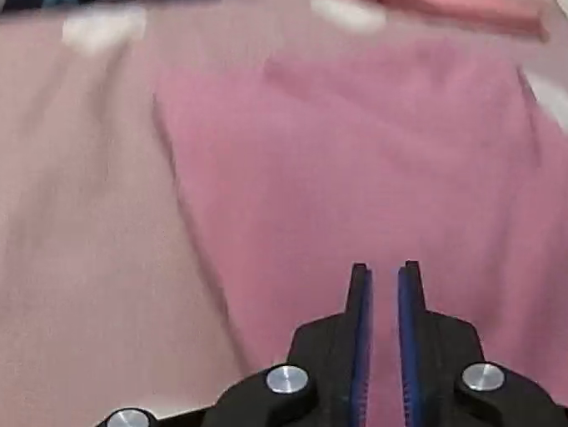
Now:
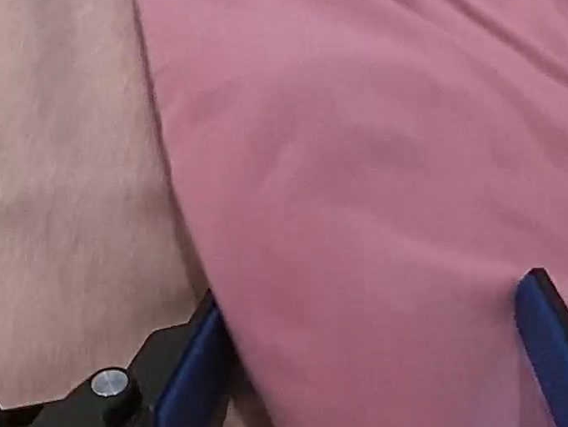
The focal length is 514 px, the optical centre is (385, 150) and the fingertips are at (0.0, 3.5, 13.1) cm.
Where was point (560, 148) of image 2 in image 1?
[442, 188]
